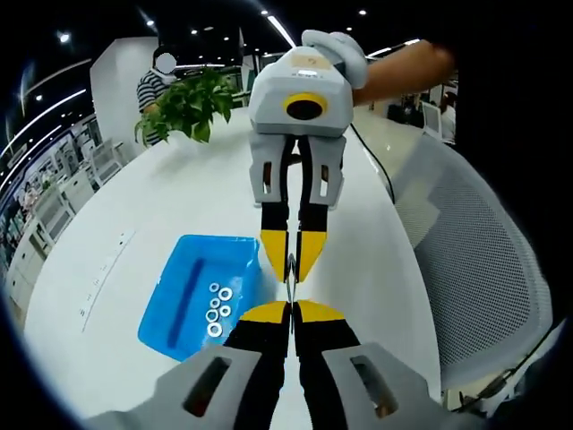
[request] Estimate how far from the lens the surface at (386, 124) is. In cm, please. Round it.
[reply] It's roughly 392 cm from the lens.
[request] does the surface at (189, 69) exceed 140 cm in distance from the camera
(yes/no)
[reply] yes
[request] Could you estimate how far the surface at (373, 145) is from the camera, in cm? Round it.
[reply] Roughly 275 cm.
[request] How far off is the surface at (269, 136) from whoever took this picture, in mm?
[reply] The depth is 149 mm.
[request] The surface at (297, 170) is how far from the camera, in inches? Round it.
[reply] The depth is 19 in.
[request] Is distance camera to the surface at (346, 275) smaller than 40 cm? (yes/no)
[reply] yes
